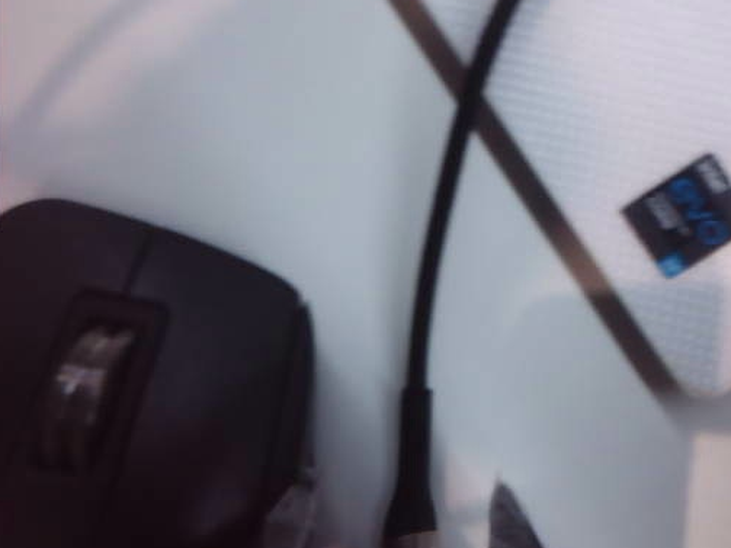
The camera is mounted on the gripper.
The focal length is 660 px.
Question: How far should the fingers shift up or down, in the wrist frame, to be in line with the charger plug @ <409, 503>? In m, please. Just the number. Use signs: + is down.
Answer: +0.017

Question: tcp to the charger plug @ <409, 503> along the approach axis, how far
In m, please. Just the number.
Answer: 0.010

